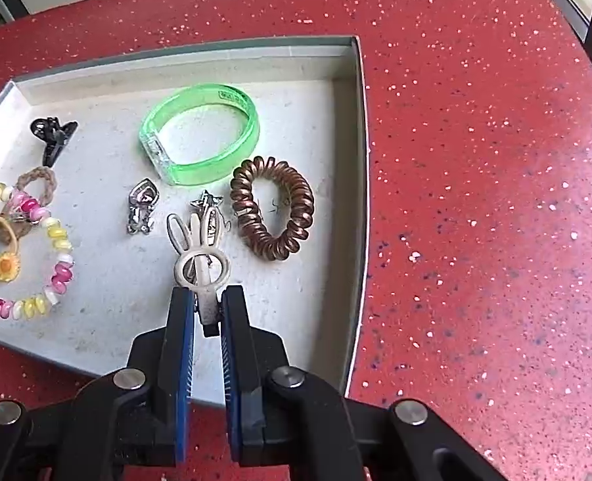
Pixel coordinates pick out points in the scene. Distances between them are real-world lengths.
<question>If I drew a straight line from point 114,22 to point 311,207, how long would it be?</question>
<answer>32.8 cm</answer>
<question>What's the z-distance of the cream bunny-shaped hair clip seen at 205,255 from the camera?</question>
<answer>13.8 cm</answer>
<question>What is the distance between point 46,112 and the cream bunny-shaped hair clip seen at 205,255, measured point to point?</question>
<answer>25.5 cm</answer>
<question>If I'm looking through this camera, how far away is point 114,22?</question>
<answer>34.6 cm</answer>
